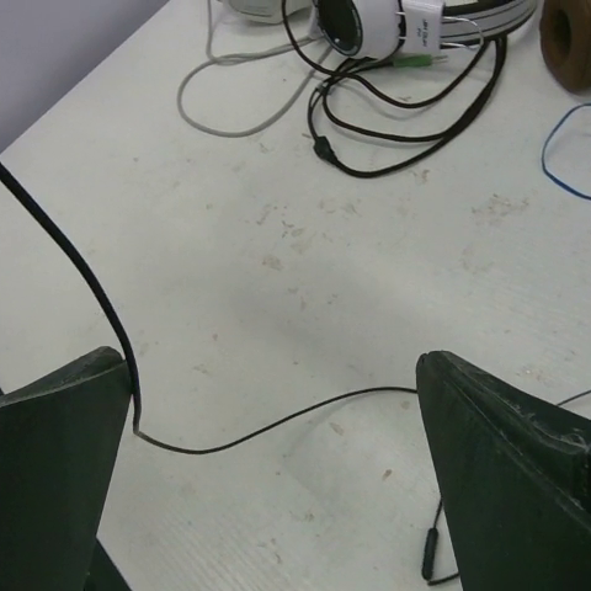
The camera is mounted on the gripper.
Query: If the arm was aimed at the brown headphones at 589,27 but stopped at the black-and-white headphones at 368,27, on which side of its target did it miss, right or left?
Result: left
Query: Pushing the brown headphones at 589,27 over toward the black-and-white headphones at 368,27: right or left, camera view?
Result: left
